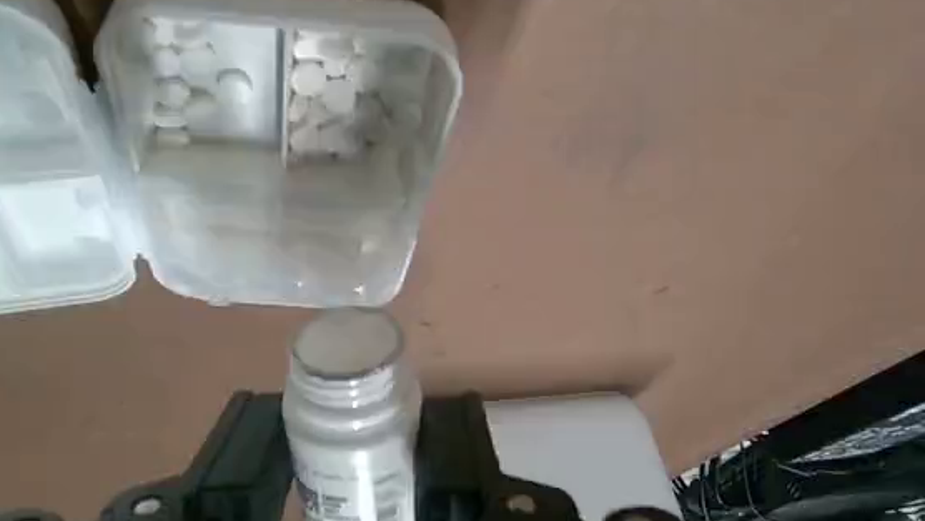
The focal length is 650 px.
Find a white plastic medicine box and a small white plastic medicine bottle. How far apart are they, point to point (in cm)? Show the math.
White plastic medicine box: at (253, 147), depth ≈ 15.8 cm
Small white plastic medicine bottle: at (353, 396), depth ≈ 11.9 cm
Offset across the image ≈ 5.7 cm
Depth offset = 15.8 − 11.9 = 3.9 cm
Total distance = √(offset across the image² + depth offset²) = √(5.7² + 3.9²) = 6.9 cm
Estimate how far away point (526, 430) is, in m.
0.36
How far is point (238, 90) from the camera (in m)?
0.14
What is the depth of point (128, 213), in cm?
16.8
